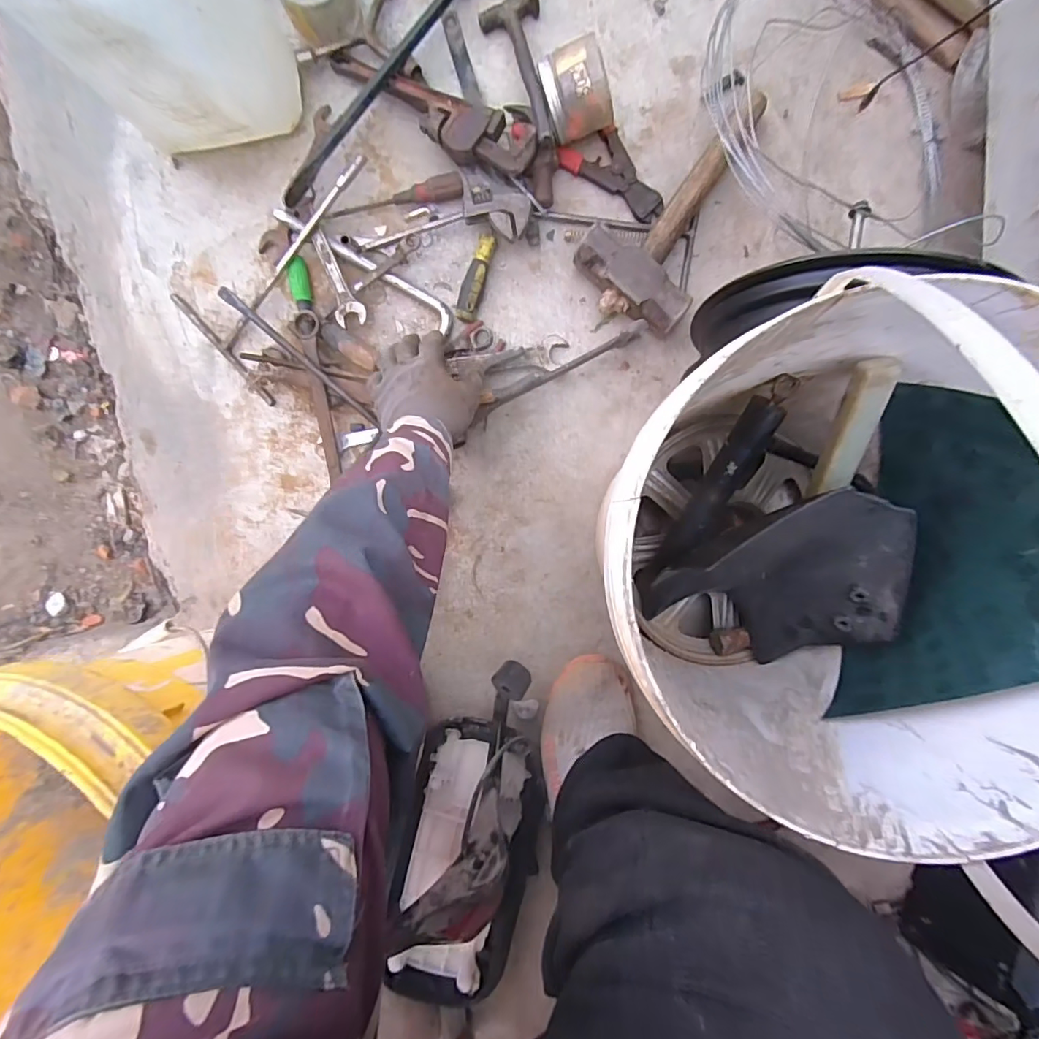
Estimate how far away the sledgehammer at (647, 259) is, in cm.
60.2
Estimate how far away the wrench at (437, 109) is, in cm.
60.4
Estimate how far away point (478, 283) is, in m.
0.611
